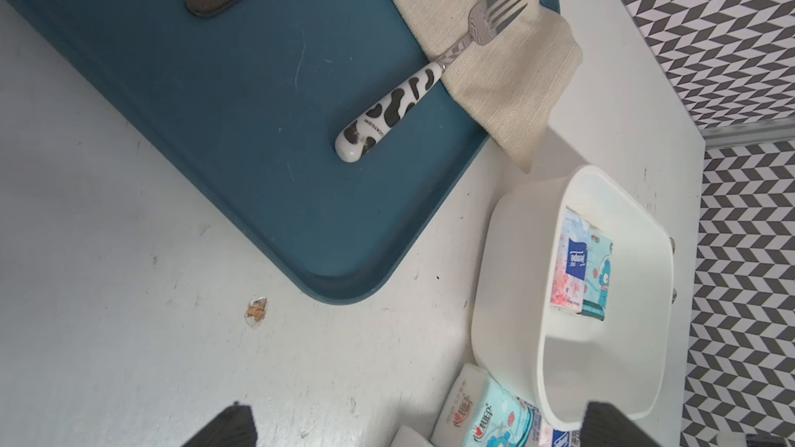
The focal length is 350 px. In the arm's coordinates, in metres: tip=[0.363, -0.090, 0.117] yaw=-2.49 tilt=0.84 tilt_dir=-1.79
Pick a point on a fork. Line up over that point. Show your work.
Fork: pixel (494, 12)
Spot straight below the gripper: (264, 327)
Error right in the picture ~ 0.147 m
Error up in the picture ~ 0.185 m
Picture right, in the arm's axes = (cos(yaw), sin(yaw)) = (cos(-2.49), sin(-2.49)) = (-0.795, -0.606)
Picture up, in the arm's axes = (-sin(yaw), cos(yaw)) = (0.606, -0.795)
Move = error right * picture right + error up * picture up = 0.147 * (-0.795, -0.606) + 0.185 * (0.606, -0.795) = (-0.005, -0.236) m
Goal = tip + move = (0.363, -0.090) + (-0.005, -0.236) = (0.358, -0.326) m
Distance to move = sqrt((-0.005)**2 + (-0.236)**2) = 0.236 m
Lined up before the move (within 0.02 m)? 0.236 >= 0.02, so no
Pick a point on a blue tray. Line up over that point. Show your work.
Blue tray: pixel (242, 90)
Spot straight below the gripper: (264, 327)
Error right in the picture ~ -0.014 m
Error up in the picture ~ 0.104 m
Picture right, in the arm's axes = (cos(yaw), sin(yaw)) = (cos(-2.49), sin(-2.49)) = (-0.795, -0.606)
Picture up, in the arm's axes = (-sin(yaw), cos(yaw)) = (0.606, -0.795)
Move = error right * picture right + error up * picture up = -0.014 * (-0.795, -0.606) + 0.104 * (0.606, -0.795) = (0.074, -0.074) m
Goal = tip + move = (0.363, -0.090) + (0.074, -0.074) = (0.437, -0.164) m
Distance to move = sqrt(0.074**2 + (-0.074)**2) = 0.105 m
Lined up before the move (within 0.02 m)? 0.105 >= 0.02, so no
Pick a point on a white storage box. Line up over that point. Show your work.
White storage box: pixel (564, 358)
Spot straight below the gripper: (264, 327)
Error right in the picture ~ 0.299 m
Error up in the picture ~ -0.082 m
Picture right, in the arm's axes = (cos(yaw), sin(yaw)) = (cos(-2.49), sin(-2.49)) = (-0.795, -0.606)
Picture up, in the arm's axes = (-sin(yaw), cos(yaw)) = (0.606, -0.795)
Move = error right * picture right + error up * picture up = 0.299 * (-0.795, -0.606) + (-0.082) * (0.606, -0.795) = (-0.287, -0.116) m
Goal = tip + move = (0.363, -0.090) + (-0.287, -0.116) = (0.076, -0.206) m
Distance to move = sqrt((-0.287)**2 + (-0.116)**2) = 0.310 m
Lined up before the move (within 0.02 m)? 0.310 >= 0.02, so no
